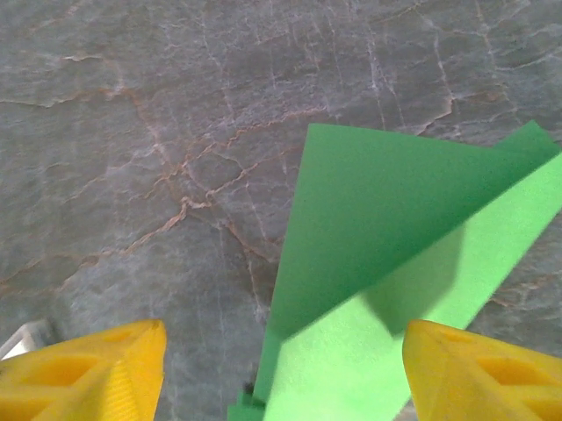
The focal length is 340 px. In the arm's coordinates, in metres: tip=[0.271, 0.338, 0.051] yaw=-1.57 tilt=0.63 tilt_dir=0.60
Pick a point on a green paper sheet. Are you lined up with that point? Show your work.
Green paper sheet: at (408, 228)
Spot straight below the gripper: (285, 336)
Offset right in the picture ~ 0.031 m
Offset up in the picture ~ 0.029 m
Picture right, in the arm's axes = (cos(yaw), sin(yaw)) = (cos(-1.57), sin(-1.57)) = (0.001, -1.000)
Picture up, in the arm's axes = (-sin(yaw), cos(yaw)) = (1.000, 0.001)
Move = offset right * picture right + offset up * picture up = 0.031 * (0.001, -1.000) + 0.029 * (1.000, 0.001) = (0.029, -0.031) m
Goal = tip + move = (0.271, 0.338) + (0.029, -0.031) = (0.300, 0.307) m
Distance to move = sqrt(0.029**2 + (-0.031)**2) = 0.042 m
Lined up (within 0.02 m)? 0.042 >= 0.02, so no
